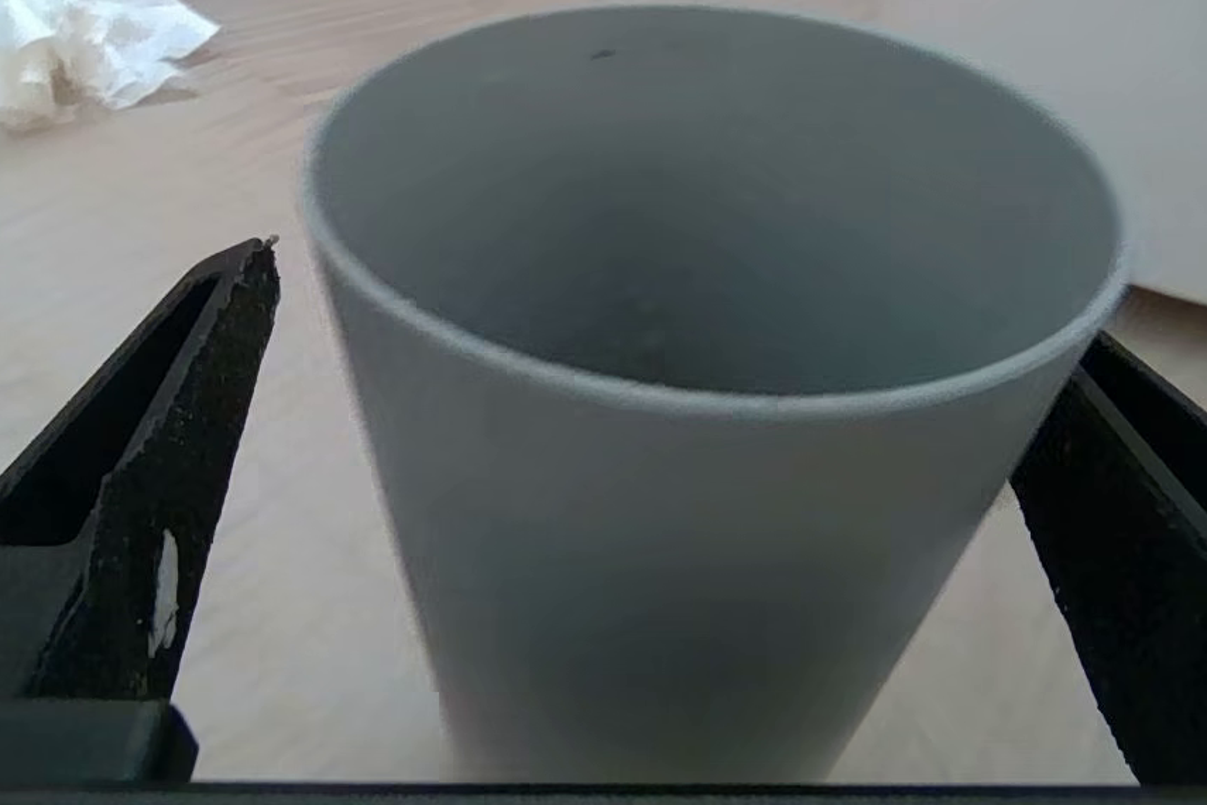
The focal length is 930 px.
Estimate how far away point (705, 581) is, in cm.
7.2
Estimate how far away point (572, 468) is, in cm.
6.6
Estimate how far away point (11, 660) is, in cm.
6.4
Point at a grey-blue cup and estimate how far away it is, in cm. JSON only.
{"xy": [720, 245], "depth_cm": 12.7}
